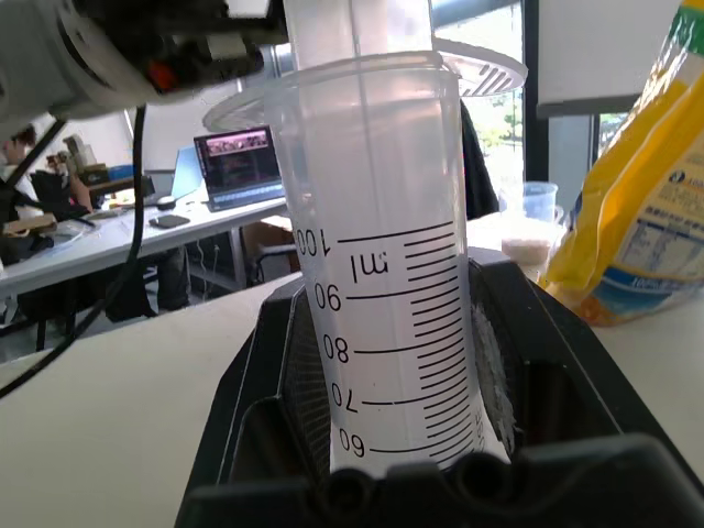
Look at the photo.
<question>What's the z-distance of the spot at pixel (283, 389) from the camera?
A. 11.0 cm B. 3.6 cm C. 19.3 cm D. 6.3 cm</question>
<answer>D</answer>
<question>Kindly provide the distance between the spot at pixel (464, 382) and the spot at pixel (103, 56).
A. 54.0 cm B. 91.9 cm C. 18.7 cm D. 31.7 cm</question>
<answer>C</answer>
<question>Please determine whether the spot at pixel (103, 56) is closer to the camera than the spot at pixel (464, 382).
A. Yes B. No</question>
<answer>B</answer>
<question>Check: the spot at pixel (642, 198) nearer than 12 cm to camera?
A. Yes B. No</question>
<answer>B</answer>
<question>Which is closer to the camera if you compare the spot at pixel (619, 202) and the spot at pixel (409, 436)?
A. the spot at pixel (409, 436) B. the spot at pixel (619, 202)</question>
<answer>A</answer>
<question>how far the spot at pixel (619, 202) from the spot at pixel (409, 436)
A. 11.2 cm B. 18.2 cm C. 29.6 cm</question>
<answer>C</answer>
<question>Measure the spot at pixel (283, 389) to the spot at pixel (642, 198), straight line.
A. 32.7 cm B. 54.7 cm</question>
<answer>A</answer>
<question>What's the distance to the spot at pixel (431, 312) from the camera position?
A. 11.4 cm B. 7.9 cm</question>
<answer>B</answer>
